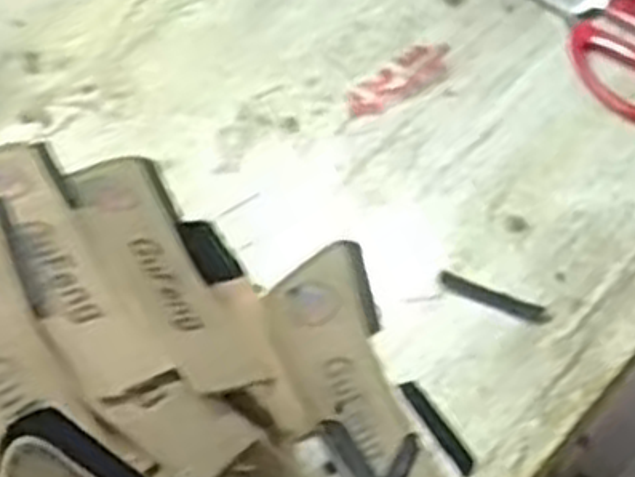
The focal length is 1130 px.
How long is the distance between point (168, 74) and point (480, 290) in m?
0.255

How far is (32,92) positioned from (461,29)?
0.828ft

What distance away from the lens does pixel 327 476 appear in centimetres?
49.2

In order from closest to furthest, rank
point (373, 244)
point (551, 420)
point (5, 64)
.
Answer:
point (551, 420) → point (373, 244) → point (5, 64)

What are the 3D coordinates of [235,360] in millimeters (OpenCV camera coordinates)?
(-33, 52, 487)

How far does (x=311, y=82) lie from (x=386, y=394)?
0.230 m

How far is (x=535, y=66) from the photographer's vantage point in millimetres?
651

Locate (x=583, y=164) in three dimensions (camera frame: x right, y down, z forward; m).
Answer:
(0.142, -0.041, 0.595)

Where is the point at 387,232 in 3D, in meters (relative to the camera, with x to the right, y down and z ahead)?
(0.037, -0.003, 0.588)

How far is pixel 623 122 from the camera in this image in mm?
611

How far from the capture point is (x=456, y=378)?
0.517 metres

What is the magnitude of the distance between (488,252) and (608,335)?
0.256 feet

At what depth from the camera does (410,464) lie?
0.485 meters

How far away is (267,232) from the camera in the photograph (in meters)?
0.604

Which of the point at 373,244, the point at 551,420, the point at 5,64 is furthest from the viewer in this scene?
the point at 5,64

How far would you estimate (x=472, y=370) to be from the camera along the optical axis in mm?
519

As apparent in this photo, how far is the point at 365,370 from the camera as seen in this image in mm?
524

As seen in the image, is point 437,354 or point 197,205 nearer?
point 437,354

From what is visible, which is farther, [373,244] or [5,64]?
[5,64]

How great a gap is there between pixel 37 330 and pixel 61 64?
0.286 meters

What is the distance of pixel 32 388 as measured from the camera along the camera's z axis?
0.456 metres

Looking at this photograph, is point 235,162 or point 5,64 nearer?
point 235,162

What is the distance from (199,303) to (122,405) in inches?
2.52
